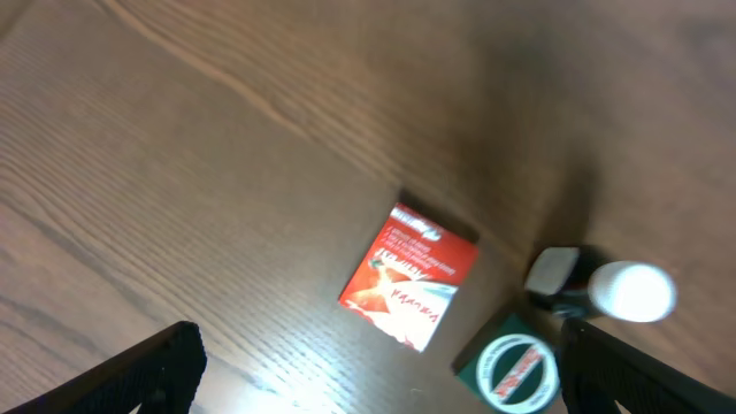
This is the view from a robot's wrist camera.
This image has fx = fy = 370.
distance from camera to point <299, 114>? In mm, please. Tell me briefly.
Around 318 mm.
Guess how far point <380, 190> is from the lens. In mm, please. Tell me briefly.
It's 309 mm away.
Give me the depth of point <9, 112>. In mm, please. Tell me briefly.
The depth is 328 mm.
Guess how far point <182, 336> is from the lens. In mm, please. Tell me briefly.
I'd say 87 mm.
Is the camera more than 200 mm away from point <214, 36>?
yes
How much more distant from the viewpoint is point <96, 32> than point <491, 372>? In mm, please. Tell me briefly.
by 65 mm
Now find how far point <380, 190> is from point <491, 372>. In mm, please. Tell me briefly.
My estimate is 160 mm.
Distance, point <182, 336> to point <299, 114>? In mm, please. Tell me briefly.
Just about 257 mm.
